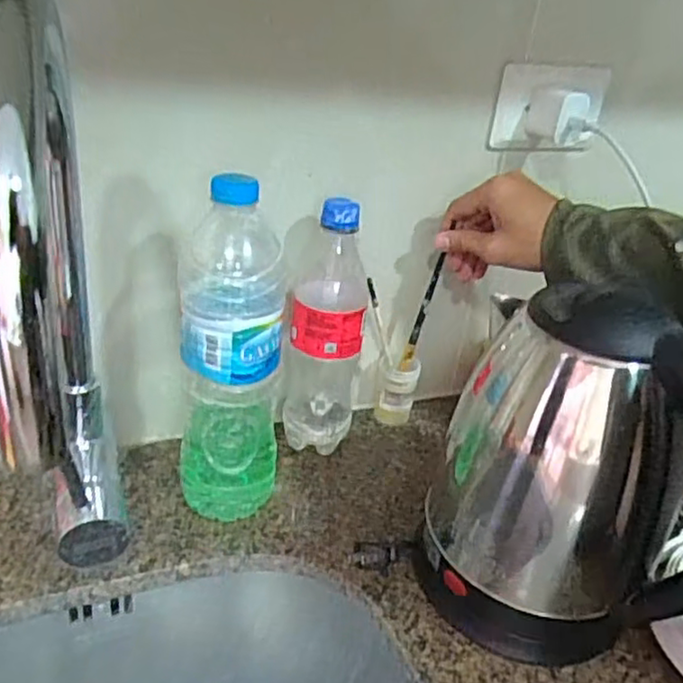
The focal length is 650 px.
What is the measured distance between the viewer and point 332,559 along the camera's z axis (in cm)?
51.1

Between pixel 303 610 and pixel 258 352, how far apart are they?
236mm

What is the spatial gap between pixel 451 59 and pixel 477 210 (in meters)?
0.39

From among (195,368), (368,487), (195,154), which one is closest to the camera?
(195,368)

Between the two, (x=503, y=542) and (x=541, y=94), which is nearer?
(x=503, y=542)

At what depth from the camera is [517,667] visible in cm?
44.5

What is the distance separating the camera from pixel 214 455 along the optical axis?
1.614 ft

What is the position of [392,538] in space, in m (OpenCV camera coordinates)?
(0.041, 0.159, 0.534)

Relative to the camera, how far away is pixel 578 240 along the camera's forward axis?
49.6cm

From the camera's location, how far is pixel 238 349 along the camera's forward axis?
17.45 inches

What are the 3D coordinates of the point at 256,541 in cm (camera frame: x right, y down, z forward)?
(-6.7, 15.6, 51.4)

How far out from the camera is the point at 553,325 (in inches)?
15.25

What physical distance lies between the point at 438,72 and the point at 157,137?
479mm

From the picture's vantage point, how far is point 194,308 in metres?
0.44

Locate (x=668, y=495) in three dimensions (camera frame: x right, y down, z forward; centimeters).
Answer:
(19.8, 9.3, 40.3)

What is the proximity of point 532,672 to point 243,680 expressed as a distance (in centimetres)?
28.3

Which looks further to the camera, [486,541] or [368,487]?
[368,487]

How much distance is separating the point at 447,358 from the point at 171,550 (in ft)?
1.15

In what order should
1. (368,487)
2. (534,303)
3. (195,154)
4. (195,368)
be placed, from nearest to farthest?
(534,303), (195,368), (195,154), (368,487)

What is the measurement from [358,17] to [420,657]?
2.032 ft

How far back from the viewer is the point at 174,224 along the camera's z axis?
1.694 ft

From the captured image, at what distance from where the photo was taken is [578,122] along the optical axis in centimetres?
54.8

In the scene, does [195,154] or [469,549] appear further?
[195,154]
